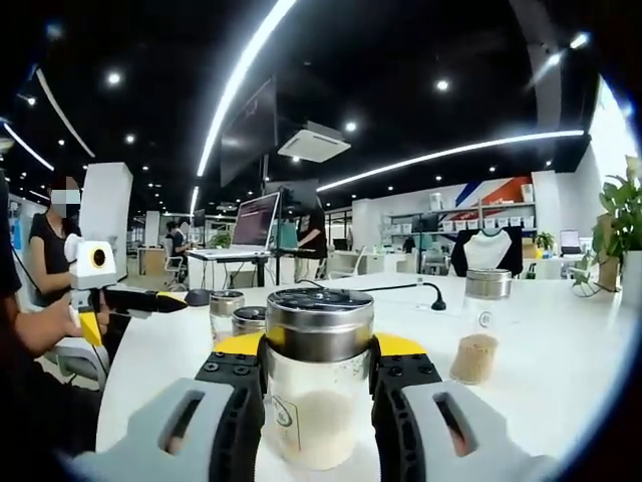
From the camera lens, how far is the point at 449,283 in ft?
2.38

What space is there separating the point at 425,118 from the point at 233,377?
148.97 inches

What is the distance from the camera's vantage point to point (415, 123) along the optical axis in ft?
9.46

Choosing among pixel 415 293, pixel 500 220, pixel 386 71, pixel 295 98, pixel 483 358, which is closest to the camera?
pixel 483 358

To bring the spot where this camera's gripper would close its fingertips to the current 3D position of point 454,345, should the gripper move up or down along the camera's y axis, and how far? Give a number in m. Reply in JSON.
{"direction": "down", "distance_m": 0.100}

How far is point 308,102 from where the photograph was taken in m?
2.66

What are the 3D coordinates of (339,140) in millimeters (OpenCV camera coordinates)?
(325, -1583, 3068)

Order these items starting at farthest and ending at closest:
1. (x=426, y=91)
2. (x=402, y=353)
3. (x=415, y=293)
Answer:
(x=426, y=91) → (x=415, y=293) → (x=402, y=353)

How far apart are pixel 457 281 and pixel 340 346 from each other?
908 mm

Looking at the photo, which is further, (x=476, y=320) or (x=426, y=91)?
(x=426, y=91)

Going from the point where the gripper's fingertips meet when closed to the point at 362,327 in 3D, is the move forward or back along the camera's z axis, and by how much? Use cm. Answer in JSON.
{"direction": "back", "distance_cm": 3.8}

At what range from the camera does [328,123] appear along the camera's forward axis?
3.16 meters

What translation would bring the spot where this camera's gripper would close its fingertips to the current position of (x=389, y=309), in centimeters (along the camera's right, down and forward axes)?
(15.6, 10.8, 33.5)

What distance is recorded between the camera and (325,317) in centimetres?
8.2

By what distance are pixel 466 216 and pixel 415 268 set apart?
1834mm

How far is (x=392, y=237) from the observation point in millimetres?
5456

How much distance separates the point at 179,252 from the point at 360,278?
335.1 centimetres

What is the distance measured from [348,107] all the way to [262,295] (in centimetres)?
311.9

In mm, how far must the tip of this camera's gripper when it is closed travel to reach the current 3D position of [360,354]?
41

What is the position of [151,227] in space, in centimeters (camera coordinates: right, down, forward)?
(-522.7, -41.1, 511.7)

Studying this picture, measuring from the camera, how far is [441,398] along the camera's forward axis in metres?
0.05

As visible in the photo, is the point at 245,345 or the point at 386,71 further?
the point at 386,71

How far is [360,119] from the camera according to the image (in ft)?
9.94

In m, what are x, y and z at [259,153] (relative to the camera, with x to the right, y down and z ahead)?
(-0.227, -0.333, 0.737)

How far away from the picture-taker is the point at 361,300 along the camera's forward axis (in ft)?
0.33

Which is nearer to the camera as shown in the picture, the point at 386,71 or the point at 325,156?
the point at 386,71

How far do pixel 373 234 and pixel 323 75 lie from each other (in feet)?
13.98
